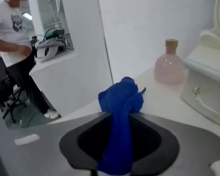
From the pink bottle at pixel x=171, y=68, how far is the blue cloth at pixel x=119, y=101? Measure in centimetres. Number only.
14.5
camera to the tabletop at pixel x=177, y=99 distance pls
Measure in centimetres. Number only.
15.1
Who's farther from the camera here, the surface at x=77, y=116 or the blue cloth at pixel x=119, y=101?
surface at x=77, y=116
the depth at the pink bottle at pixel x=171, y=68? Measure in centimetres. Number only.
16.2
